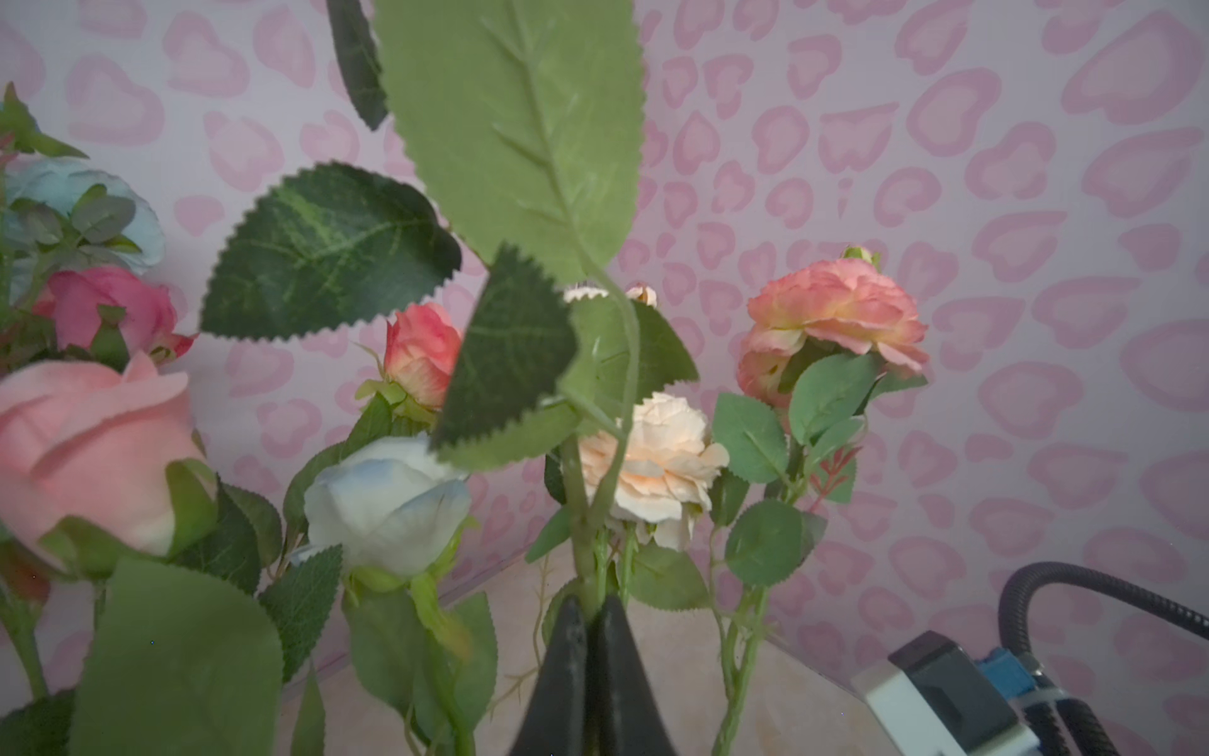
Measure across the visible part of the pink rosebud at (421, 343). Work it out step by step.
Actual span ≈ 5.3 cm
Edges: (407, 391), (433, 303)
Span in the image = √((433 − 407)² + (391 − 303)²) = 92 px
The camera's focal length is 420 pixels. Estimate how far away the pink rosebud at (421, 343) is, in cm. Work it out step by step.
Distance = focal length × actual span / span in the image = 420 × 5.3 / 92 = 24.2 cm
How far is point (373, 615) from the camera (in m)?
0.183
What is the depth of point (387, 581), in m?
0.172
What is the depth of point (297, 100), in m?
0.435
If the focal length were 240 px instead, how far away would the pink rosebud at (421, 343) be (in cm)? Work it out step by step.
Distance = focal length × actual span / span in the image = 240 × 5.3 / 92 = 13.8 cm
